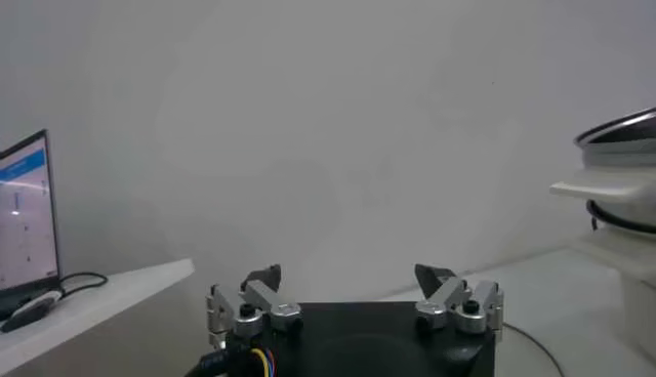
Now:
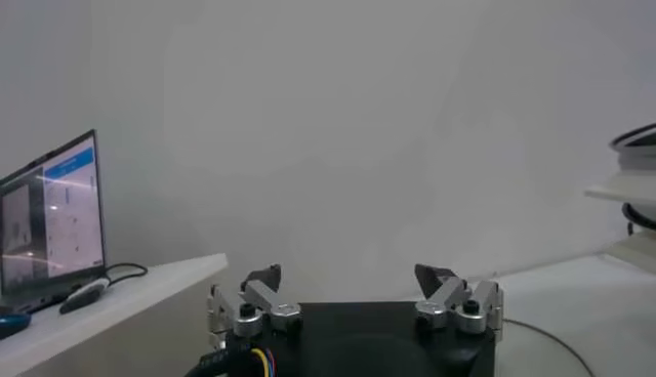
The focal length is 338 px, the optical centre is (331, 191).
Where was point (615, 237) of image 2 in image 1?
[579, 233]
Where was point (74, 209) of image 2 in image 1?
[25, 216]
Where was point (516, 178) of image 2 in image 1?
[486, 177]
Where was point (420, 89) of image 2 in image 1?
[392, 89]
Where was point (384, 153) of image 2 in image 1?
[357, 153]
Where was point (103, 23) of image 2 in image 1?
[56, 15]
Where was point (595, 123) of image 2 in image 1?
[559, 123]
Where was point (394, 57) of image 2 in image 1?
[365, 57]
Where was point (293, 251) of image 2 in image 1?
[266, 255]
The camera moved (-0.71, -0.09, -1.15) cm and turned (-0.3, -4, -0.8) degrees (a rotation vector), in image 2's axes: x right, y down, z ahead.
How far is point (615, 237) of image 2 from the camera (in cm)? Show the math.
Same point in image 1: (579, 233)
Lens distortion: small
With the camera's turn undone = (579, 233) rotated by (0.3, 4, 0.8) degrees = (616, 237)
Disparity in x = 616 − 615 = 1 px, too small to triangulate
Depth ≈ 58.4 cm
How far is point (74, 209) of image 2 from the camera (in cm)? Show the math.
Same point in image 1: (25, 216)
Lens distortion: small
With the camera's turn undone = (25, 216) rotated by (0.3, 4, 0.8) degrees = (65, 209)
Disparity in x = 65 − 74 = -9 px, too small to triangulate
Depth ≈ 58.6 cm
